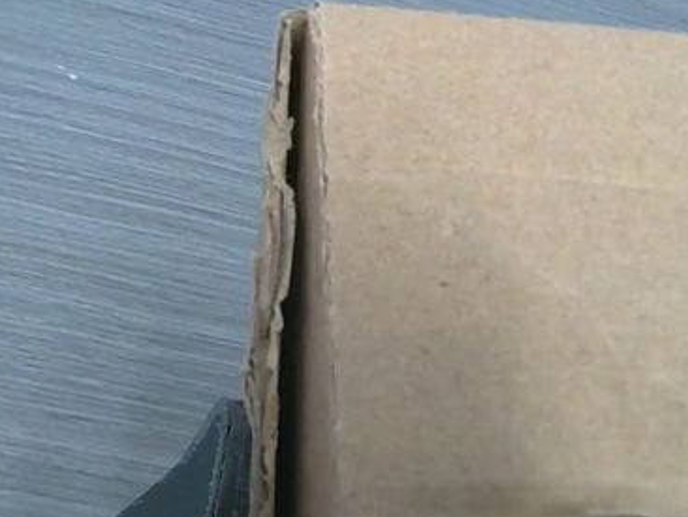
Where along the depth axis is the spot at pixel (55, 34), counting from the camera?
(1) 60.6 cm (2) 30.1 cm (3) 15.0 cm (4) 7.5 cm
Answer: 2
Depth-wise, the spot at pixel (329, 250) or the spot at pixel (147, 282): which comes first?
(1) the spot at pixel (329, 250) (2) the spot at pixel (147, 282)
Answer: 1
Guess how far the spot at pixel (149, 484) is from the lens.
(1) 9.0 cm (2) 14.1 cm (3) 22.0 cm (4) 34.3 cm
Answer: 3
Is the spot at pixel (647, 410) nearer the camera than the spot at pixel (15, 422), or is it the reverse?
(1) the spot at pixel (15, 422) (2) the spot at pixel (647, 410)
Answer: 2
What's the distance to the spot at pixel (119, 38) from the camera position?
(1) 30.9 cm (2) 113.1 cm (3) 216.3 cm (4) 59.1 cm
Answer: 1
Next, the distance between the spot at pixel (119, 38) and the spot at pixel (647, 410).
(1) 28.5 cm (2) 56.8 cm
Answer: 1
